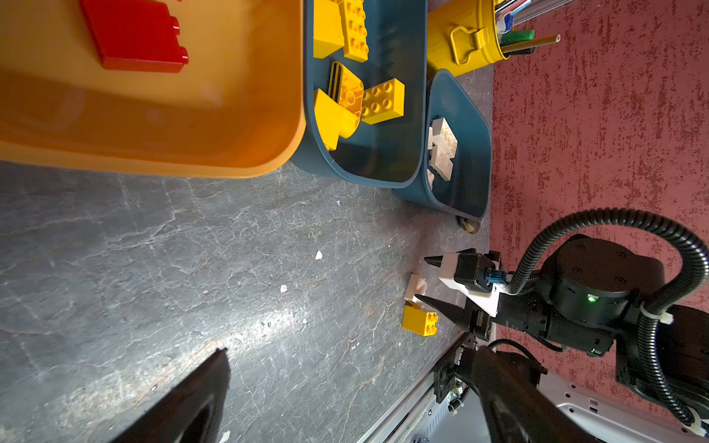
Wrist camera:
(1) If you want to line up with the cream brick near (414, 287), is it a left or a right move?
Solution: The cream brick near (414, 287)? right.
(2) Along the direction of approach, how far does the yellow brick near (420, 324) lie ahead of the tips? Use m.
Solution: 0.203 metres in the pointing direction.
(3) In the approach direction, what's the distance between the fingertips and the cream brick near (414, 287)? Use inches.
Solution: 9.4 inches along the approach axis.
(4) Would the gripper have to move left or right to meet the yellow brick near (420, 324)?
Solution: The answer is right.
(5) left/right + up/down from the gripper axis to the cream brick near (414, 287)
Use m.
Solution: It's 0.101 metres right and 0.173 metres down in the gripper's frame.
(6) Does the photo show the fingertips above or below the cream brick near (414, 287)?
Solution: In the photo, the fingertips are below the cream brick near (414, 287).
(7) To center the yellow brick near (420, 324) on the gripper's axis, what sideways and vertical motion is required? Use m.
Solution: You'd move 0.105 metres right and 0.207 metres down.
